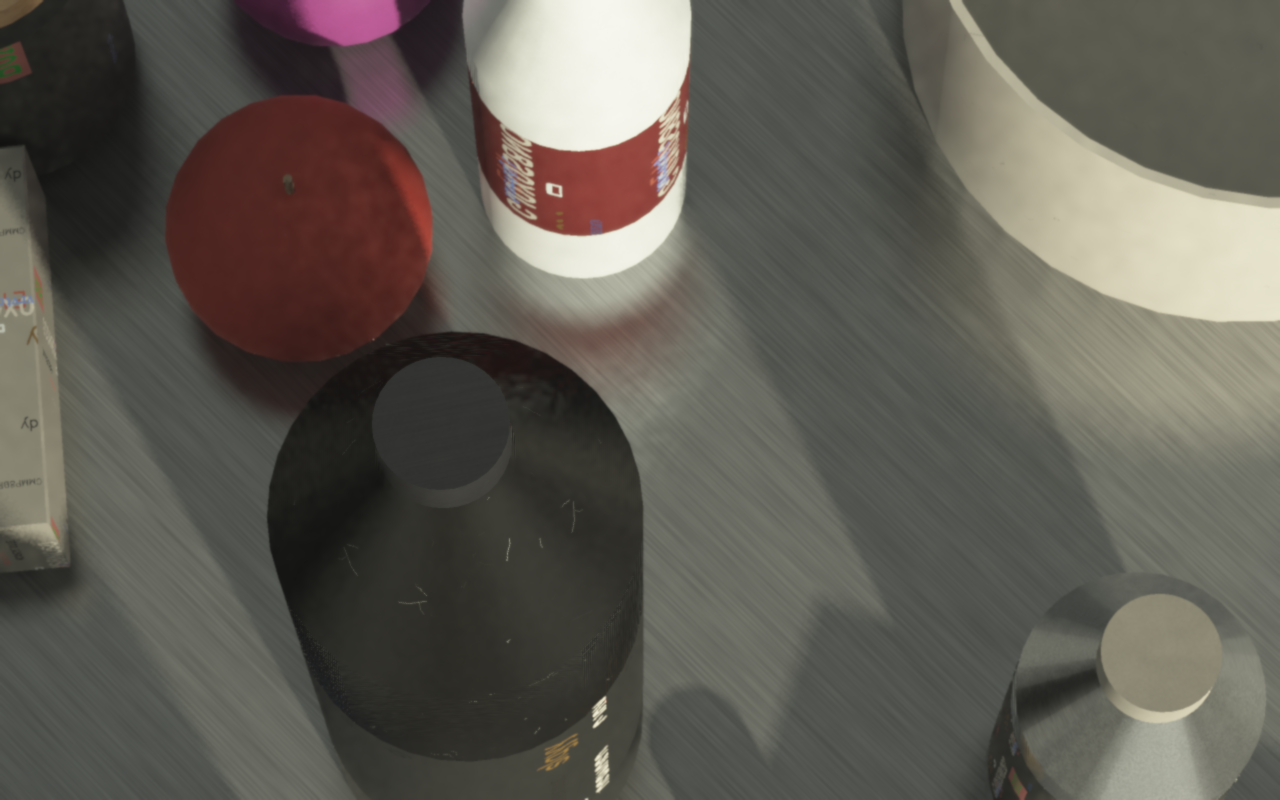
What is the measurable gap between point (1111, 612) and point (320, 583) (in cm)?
22.4

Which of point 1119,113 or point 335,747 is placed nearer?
point 335,747

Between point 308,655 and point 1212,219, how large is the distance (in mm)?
285

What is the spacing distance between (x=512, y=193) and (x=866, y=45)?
134 millimetres

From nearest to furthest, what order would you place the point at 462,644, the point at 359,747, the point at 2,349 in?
the point at 462,644 → the point at 359,747 → the point at 2,349

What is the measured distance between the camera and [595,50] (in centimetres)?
117.6

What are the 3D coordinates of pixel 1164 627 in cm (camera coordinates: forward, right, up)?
(113.9, 13.0, -5.6)

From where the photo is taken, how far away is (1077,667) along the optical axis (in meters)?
1.163

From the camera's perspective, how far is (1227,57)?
134.6 centimetres

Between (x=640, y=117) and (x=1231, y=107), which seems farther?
(x=1231, y=107)

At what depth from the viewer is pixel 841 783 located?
50.87 inches

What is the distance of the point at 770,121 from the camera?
4.412 ft

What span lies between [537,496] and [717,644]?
280mm

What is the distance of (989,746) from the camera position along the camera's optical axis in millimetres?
1277

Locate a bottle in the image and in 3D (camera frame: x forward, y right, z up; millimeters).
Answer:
[466, 572], at (1031, -39, -39)

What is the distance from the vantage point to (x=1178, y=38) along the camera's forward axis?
134.7cm

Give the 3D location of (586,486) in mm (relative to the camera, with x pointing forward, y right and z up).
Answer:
(1050, -12, -20)

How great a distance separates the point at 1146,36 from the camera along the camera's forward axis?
4.421 feet
